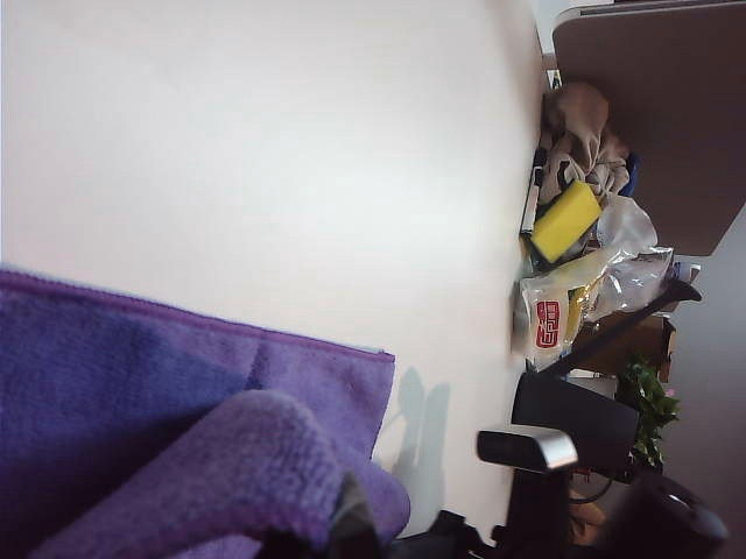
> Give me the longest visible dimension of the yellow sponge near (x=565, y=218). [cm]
I make the yellow sponge near (x=565, y=218) about 11.1 centimetres.
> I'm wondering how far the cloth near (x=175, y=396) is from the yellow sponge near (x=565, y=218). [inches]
Best guess: 25.8 inches.
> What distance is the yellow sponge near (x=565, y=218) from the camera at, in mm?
Close to 741 millimetres.
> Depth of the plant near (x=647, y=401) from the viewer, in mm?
It's 1414 millimetres away.
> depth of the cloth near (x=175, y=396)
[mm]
192 millimetres, roughly.
